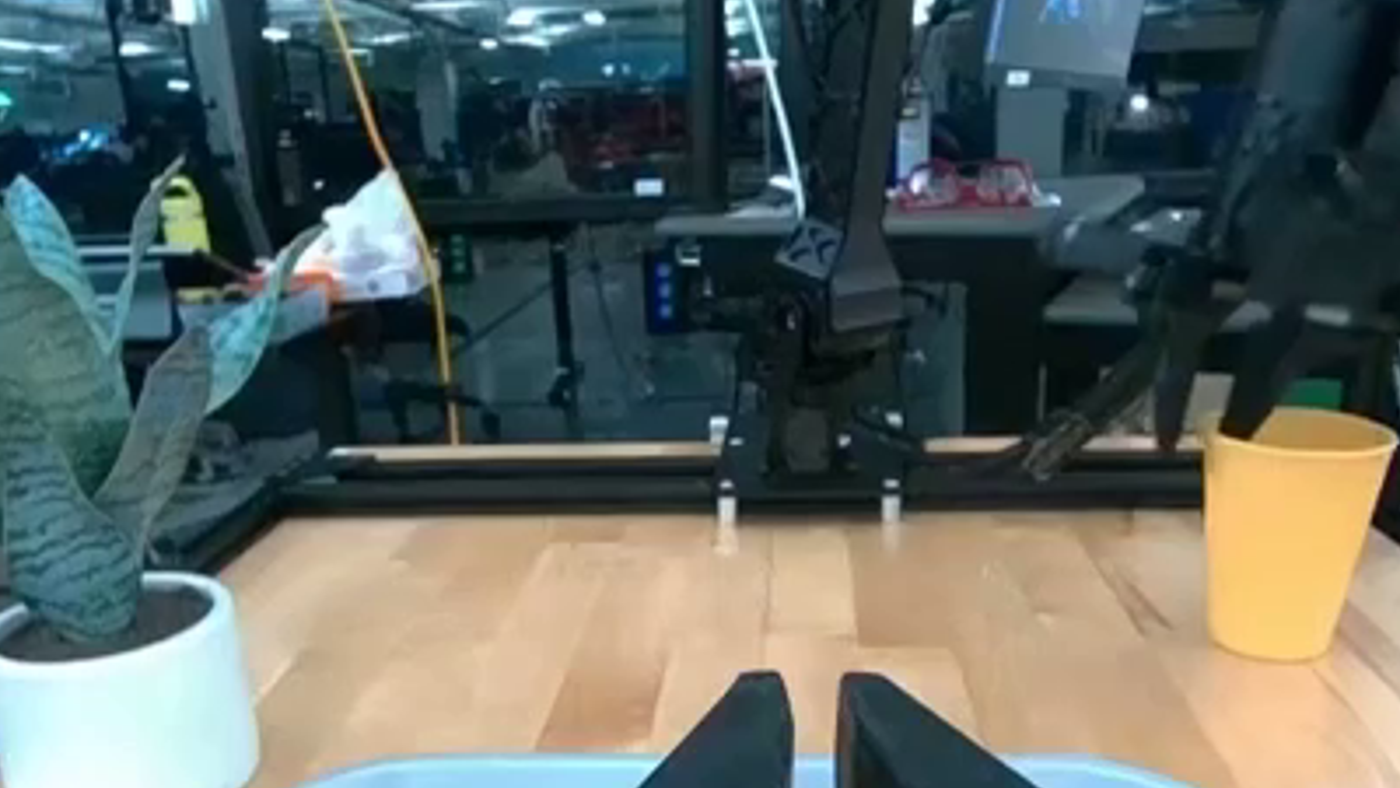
How wide is the cup where the fingers would close on it?

70 millimetres

Tell me which of the cup and the potted plant is more distant from the lens.

The cup

Distance, the cup at (1293, 481) to the potted plant at (110, 660)?

494 millimetres

